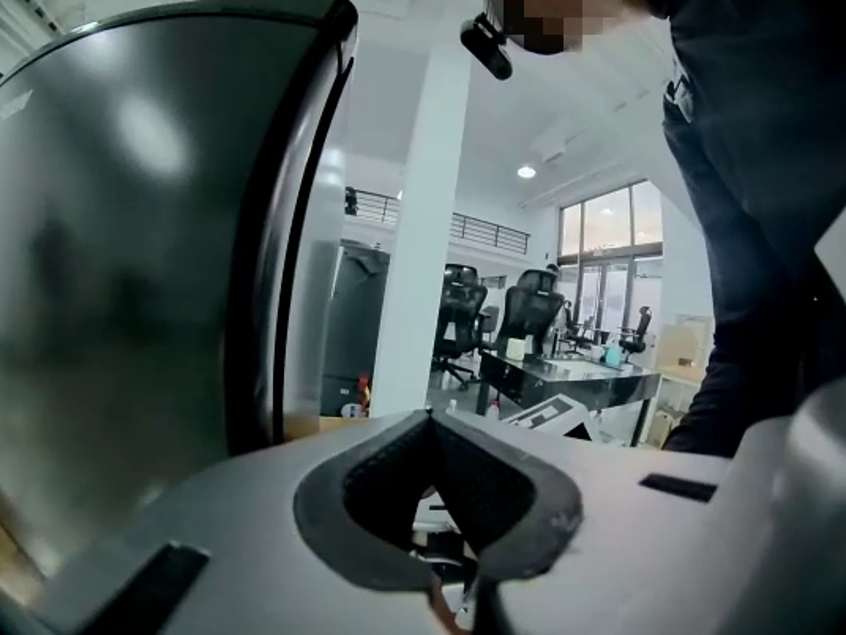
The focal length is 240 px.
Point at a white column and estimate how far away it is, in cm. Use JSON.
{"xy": [430, 242], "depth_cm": 95.8}
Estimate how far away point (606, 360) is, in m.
1.222
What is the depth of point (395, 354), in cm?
104.7
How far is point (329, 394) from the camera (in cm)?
128.7
